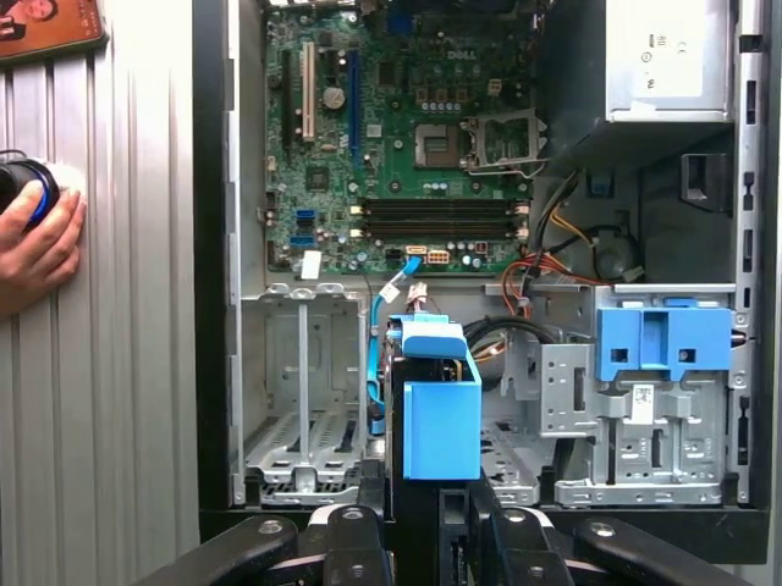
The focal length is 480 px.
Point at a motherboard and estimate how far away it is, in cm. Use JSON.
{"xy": [403, 127], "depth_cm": 44.4}
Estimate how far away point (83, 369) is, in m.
0.468
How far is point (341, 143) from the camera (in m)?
0.444
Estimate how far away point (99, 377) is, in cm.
47.1
